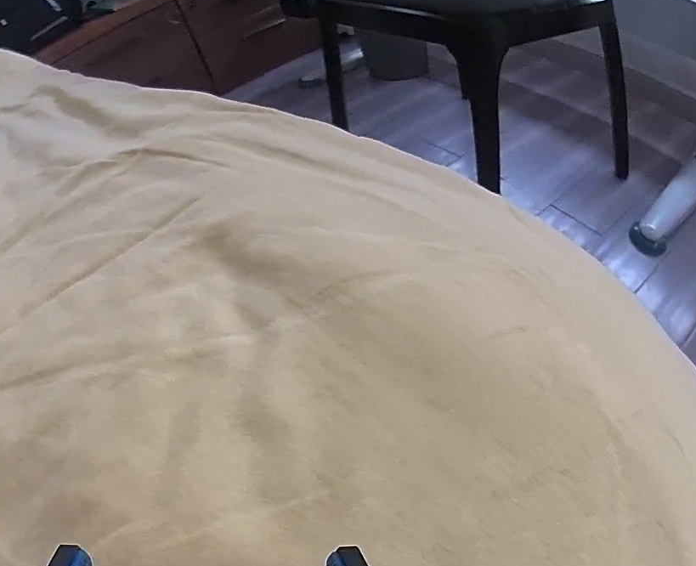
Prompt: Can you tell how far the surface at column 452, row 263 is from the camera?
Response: ~21.1cm

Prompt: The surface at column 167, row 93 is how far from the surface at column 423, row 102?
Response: ~107.9cm

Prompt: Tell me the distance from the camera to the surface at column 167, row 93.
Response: ~40.9cm

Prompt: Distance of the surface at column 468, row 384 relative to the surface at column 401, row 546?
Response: ~5.7cm

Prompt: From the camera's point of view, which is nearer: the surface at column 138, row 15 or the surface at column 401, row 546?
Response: The surface at column 401, row 546

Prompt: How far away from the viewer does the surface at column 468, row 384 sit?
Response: ~16.4cm

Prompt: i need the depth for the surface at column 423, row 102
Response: ~137.0cm

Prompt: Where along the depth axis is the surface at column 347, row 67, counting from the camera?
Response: ~157.2cm

